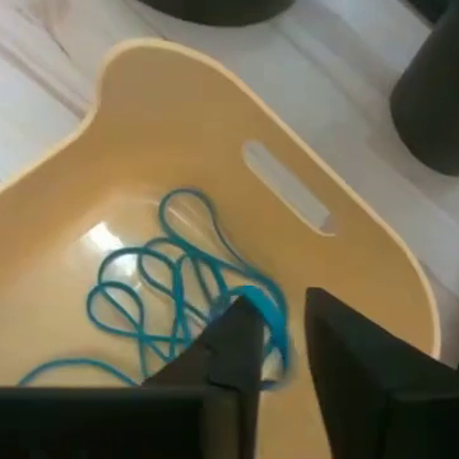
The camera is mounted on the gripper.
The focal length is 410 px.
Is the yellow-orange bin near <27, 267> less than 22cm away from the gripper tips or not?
yep
